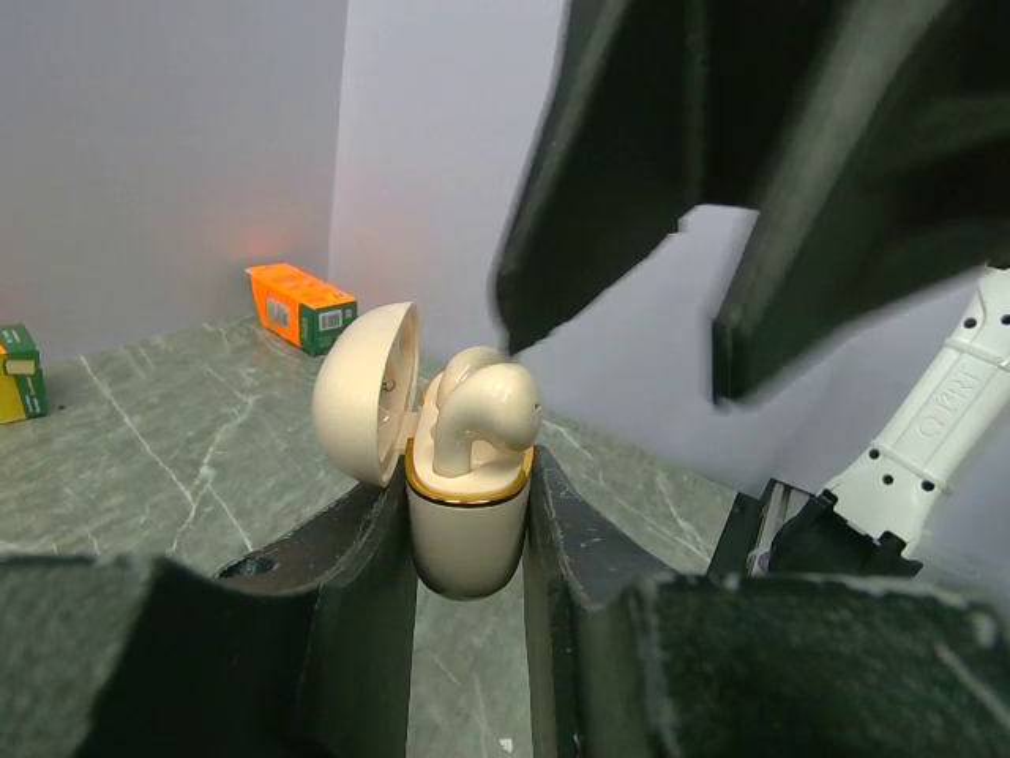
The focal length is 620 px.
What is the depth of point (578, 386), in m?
0.822
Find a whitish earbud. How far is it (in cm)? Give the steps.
Location: (493, 409)
Edges: (434, 437), (539, 393)
Apparent size = √((539 - 434)² + (437 - 393)²) = 114 px
Real size ≈ 1.9 cm
Depth = focal length × real size / apparent size = 620 × 1.9 / 114 = 10.3 cm
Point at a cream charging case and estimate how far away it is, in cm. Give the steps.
Location: (467, 520)
Edges: (337, 338), (517, 563)
Apparent size = √((517 - 337)² + (563 - 338)²) = 288 px
Real size ≈ 5.2 cm
Depth = focal length × real size / apparent size = 620 × 5.2 / 288 = 11.2 cm
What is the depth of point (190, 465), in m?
0.572
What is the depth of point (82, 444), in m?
0.570
